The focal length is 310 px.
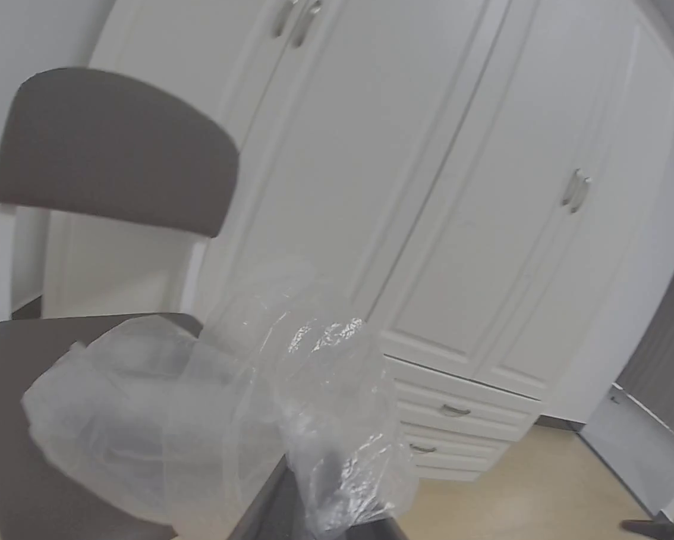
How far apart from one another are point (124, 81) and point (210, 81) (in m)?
0.225

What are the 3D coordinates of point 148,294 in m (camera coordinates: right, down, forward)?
(-0.428, 0.051, 0.626)

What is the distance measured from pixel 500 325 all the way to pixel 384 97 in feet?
2.137

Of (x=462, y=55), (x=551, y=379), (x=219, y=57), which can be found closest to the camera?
(x=219, y=57)

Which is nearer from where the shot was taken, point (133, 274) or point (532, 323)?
point (133, 274)

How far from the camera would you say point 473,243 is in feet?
2.335

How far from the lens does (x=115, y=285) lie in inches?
23.87

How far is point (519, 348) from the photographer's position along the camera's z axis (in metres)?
0.838

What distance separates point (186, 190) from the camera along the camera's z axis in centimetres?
47.1

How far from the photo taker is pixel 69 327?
35.5 centimetres

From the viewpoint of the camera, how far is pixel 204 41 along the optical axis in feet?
1.642

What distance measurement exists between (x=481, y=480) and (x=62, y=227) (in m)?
1.676

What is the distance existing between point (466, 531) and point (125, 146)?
134.7cm

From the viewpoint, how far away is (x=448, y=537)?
0.736 m

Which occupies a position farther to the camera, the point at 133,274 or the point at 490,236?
the point at 490,236

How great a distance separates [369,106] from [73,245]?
0.723 metres

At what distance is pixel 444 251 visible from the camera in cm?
70.6

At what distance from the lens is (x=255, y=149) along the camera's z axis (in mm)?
581

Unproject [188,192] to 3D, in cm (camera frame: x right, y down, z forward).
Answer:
(-24.7, -13.2, 47.6)

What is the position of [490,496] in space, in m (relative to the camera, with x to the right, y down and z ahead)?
(0.639, 0.894, 0.983)

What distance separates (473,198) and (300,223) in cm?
39.8

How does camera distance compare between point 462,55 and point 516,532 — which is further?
point 516,532

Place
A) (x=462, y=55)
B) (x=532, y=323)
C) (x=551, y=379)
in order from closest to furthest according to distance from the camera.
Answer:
(x=462, y=55)
(x=532, y=323)
(x=551, y=379)
